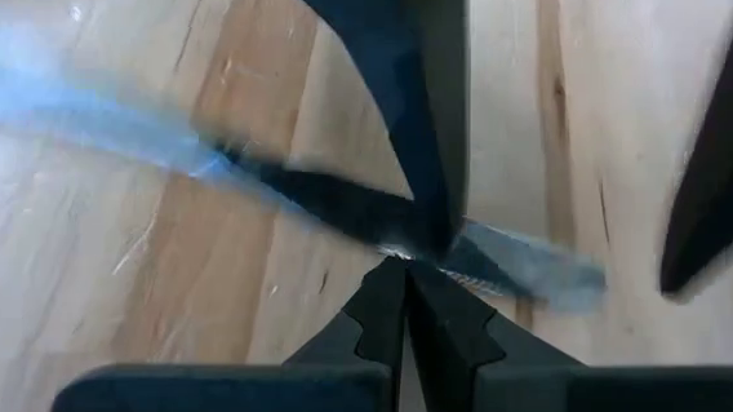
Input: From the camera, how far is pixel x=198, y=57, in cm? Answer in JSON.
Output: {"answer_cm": 12.0}
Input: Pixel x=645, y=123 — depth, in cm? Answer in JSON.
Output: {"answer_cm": 13.4}
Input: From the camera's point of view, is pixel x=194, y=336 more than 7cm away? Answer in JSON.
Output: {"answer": true}
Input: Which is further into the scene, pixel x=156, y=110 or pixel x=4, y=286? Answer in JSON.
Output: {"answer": "pixel x=156, y=110"}
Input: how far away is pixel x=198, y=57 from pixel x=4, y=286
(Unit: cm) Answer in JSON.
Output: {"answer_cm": 7.4}
